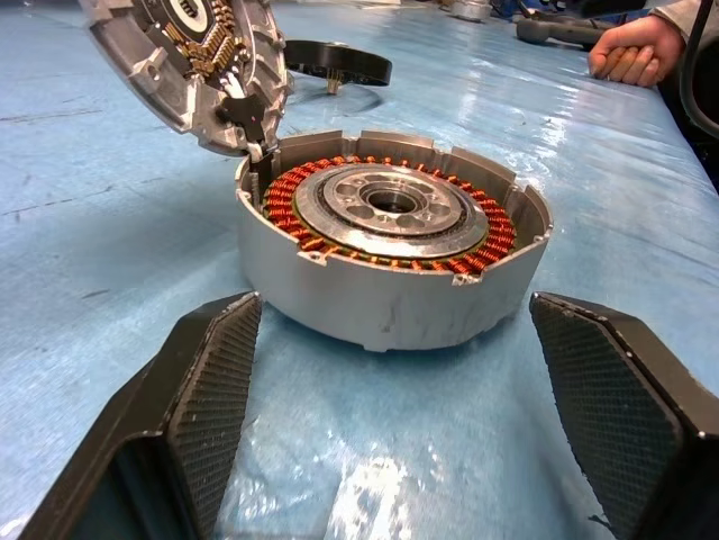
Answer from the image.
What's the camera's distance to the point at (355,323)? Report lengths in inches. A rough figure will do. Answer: 4 in.
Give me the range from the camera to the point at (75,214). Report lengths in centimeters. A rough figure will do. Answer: 15 cm.
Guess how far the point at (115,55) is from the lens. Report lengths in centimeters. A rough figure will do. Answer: 10 cm.
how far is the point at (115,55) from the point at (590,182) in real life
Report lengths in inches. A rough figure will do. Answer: 10 in.
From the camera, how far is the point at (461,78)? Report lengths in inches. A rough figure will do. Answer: 18 in.
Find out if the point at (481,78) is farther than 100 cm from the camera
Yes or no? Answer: No.
